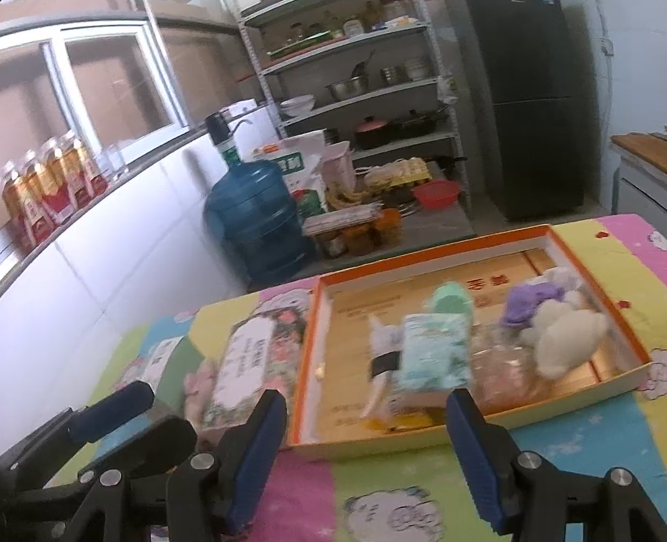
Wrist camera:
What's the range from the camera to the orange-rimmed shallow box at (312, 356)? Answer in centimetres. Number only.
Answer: 32.7
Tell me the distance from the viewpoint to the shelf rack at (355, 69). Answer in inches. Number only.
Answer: 74.1
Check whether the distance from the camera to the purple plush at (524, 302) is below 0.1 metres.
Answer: no
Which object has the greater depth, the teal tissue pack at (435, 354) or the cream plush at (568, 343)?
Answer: teal tissue pack
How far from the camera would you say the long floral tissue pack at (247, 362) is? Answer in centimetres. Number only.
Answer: 29.4
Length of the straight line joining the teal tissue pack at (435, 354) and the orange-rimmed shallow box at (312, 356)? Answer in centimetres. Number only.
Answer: 13.9
